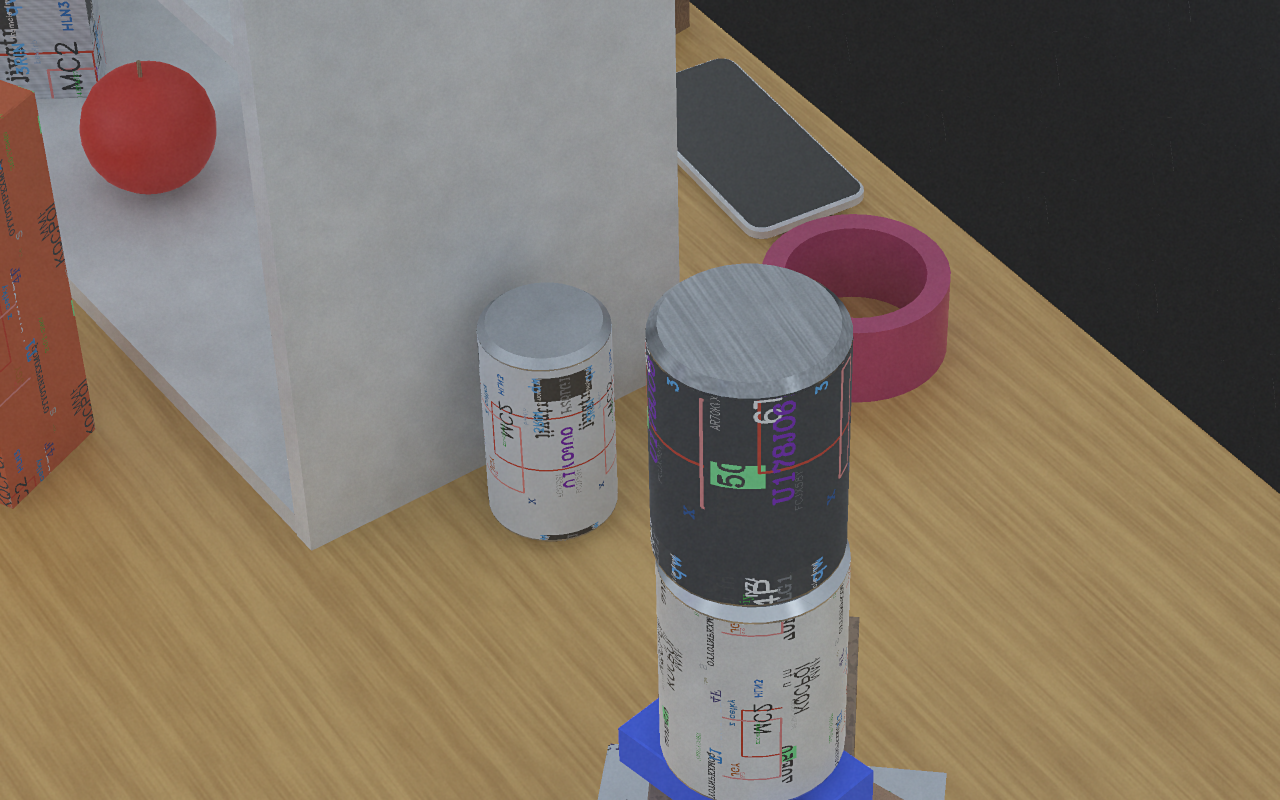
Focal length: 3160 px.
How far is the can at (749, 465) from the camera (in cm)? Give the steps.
Actual size ≈ 12.6 cm
Edges: (749, 264), (749, 606)
Size in the image = 606 - 264 = 342 px
Depth = focal length · actual size / size in the image = 3160 · 12.6 / 342 = 116.4 cm
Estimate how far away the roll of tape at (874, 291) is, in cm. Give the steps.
Actual size ≈ 10.7 cm
Edges: (826, 217), (930, 377)
Size in the image = √((930 - 826)² + (377 - 217)²) = 191 px
Depth = focal length · actual size / size in the image = 3160 · 10.7 / 191 = 177.0 cm
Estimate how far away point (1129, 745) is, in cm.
148.6
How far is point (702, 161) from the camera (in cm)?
182.2
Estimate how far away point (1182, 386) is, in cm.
215.6
